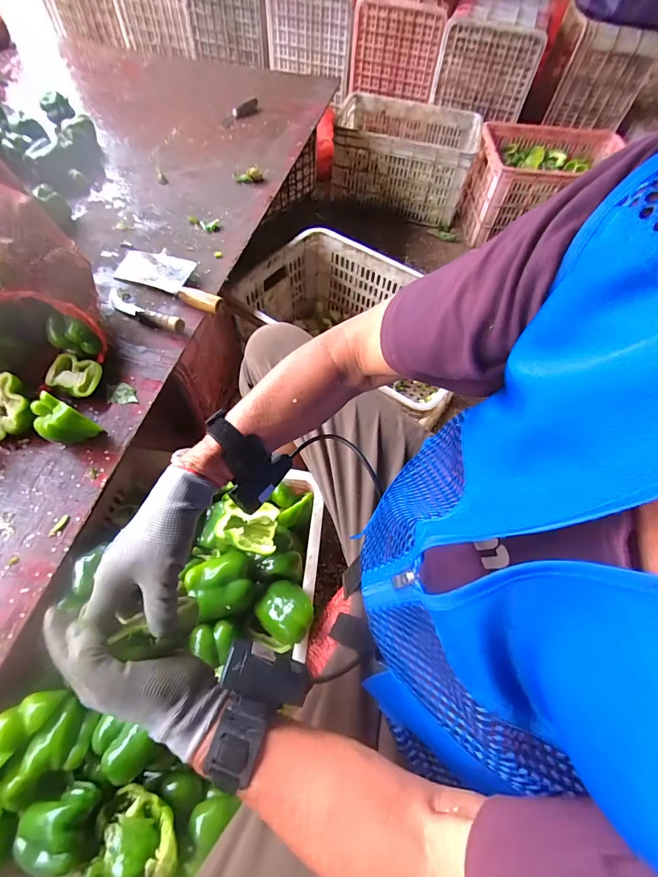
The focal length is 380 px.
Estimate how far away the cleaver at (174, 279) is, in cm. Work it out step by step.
Edges: (118, 265), (222, 303)
Physical span ≈ 21.3 cm
Apparent span = √((222 - 118)² + (303 - 265)²) = 111 px
Distance = focal length · physical span / apparent span = 380 · 21.3 / 111 = 72.9 cm
